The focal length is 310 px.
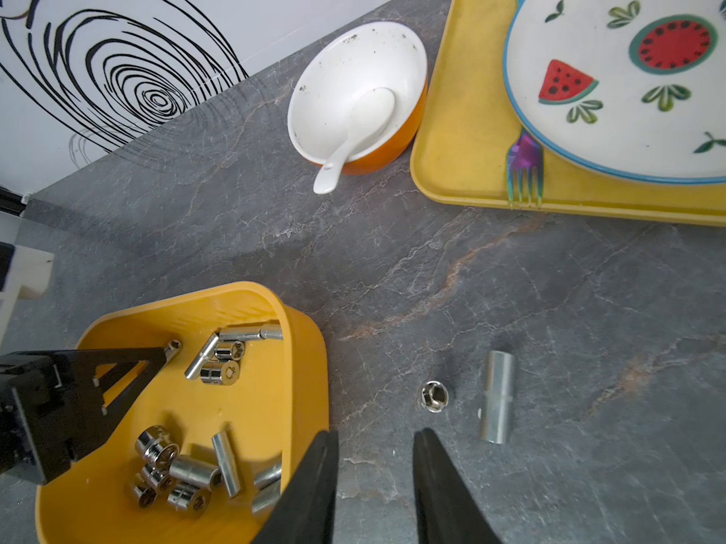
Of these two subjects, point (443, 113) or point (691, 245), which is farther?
point (443, 113)

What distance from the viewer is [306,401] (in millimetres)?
191

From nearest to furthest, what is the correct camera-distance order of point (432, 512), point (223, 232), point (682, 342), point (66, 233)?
point (432, 512), point (682, 342), point (223, 232), point (66, 233)

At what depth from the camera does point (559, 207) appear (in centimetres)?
18.6

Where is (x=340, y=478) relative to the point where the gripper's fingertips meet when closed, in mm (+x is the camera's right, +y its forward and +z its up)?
(-20, 121, -85)

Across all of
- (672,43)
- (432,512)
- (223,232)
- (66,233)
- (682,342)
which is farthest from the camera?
(66,233)

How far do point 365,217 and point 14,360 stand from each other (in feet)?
0.84

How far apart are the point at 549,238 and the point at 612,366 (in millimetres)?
79

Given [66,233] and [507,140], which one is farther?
[66,233]

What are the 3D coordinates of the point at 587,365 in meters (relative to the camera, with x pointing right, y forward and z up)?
(0.130, 0.172, -0.051)

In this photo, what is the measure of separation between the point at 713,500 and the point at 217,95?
1.847 ft

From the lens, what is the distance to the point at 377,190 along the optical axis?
0.27m

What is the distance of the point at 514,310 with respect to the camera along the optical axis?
0.20 meters

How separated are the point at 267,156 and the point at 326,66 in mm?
119

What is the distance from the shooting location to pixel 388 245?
24.8 cm

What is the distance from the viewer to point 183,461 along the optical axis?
0.26m

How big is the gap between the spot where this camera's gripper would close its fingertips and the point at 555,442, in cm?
13.5

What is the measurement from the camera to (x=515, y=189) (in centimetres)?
20.6

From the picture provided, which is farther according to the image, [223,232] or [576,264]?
[223,232]

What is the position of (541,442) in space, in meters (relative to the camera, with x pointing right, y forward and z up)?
(0.103, 0.172, -0.092)

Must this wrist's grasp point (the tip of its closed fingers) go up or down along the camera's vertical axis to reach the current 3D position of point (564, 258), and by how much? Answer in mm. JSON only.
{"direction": "up", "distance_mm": 58}

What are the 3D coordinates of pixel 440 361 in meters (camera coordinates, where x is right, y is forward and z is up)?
(0.053, 0.207, -0.057)

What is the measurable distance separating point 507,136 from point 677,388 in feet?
0.58

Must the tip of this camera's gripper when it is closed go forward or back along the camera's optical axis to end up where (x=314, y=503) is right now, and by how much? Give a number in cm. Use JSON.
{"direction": "back", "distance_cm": 2.9}

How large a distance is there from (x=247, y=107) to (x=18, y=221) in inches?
24.55

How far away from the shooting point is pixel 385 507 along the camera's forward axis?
0.653ft

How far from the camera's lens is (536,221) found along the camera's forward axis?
0.668ft
